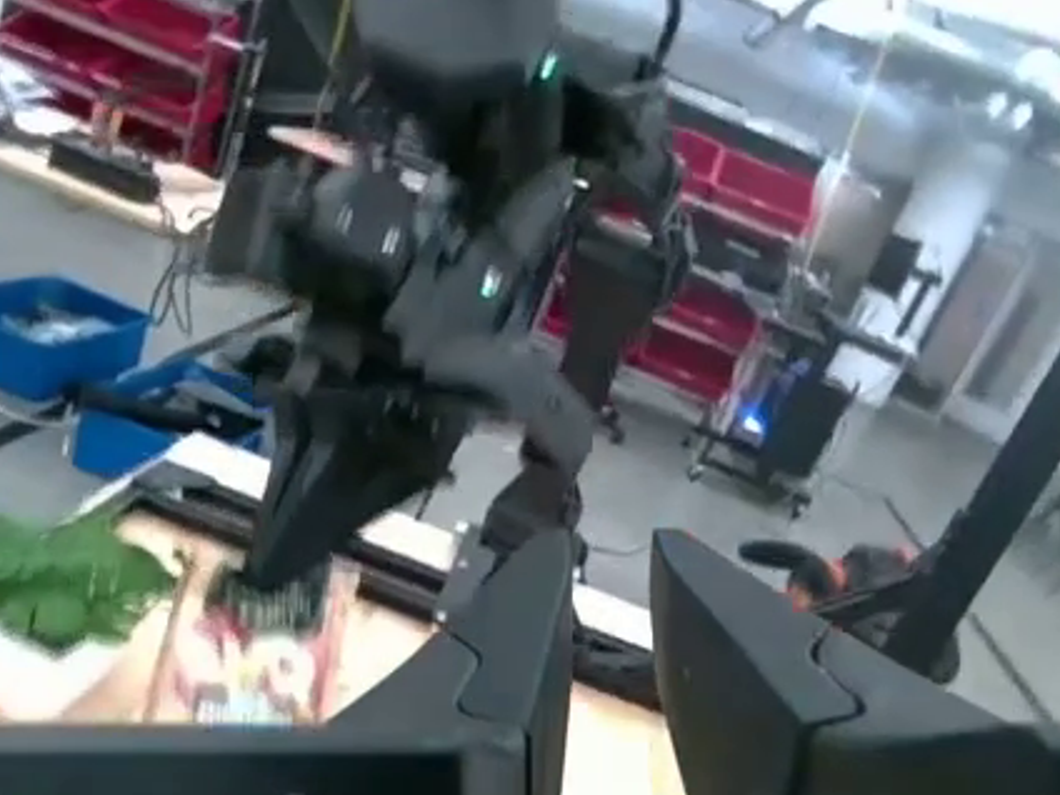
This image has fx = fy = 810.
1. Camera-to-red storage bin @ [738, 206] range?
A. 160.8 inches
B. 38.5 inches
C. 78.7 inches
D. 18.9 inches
A. 160.8 inches
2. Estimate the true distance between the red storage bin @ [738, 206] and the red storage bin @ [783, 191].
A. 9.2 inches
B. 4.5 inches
A. 9.2 inches
